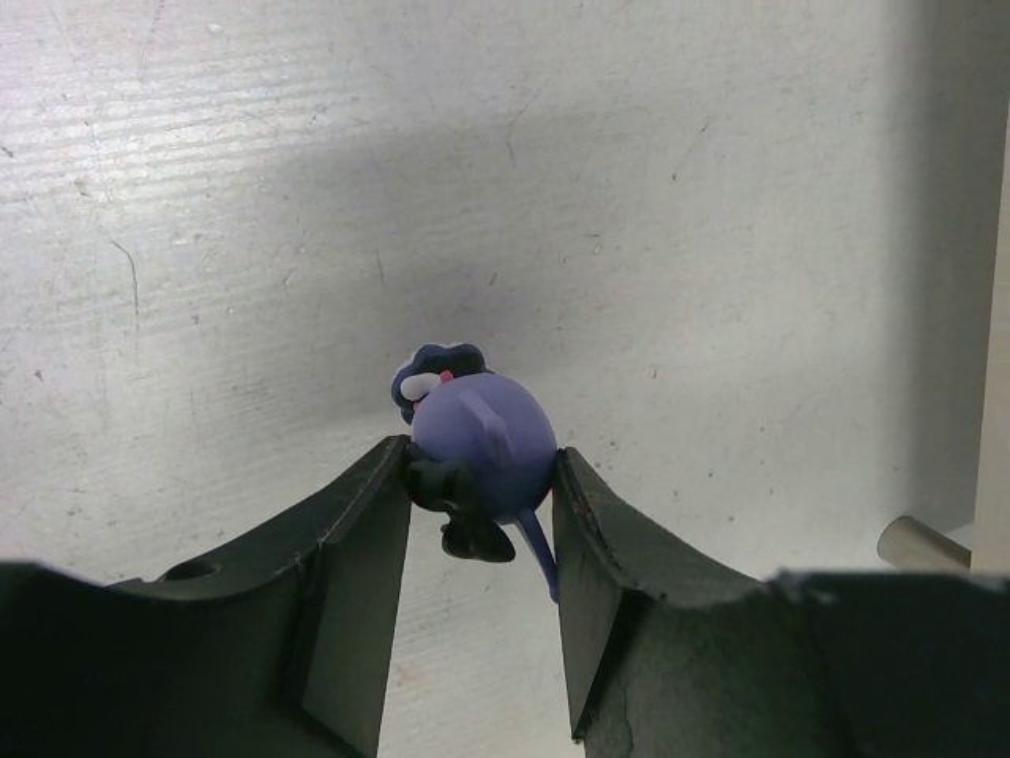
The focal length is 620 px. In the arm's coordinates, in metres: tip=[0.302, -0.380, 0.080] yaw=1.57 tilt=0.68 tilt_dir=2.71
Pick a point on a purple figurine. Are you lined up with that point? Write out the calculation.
Purple figurine: pixel (482, 430)
Where the gripper would land if lowered straight down: (480, 457)
Gap right in the picture ≈ -0.004 m
Gap up in the picture ≈ 0.012 m
Picture right, in the arm's axes = (cos(yaw), sin(yaw)) = (cos(1.57), sin(1.57)) = (0.001, 1.000)
Picture up, in the arm's axes = (-sin(yaw), cos(yaw)) = (-1.000, 0.001)
Move = gap right * picture right + gap up * picture up = -0.004 * (0.001, 1.000) + 0.012 * (-1.000, 0.001) = (-0.012, -0.004) m
Goal = tip + move = (0.302, -0.380) + (-0.012, -0.004) = (0.290, -0.384) m
Length of the move = sqrt((-0.012)^2 + (-0.004)^2) = 0.013 m
Lined up (within 0.02 m)? 0.013 < 0.02, so yes
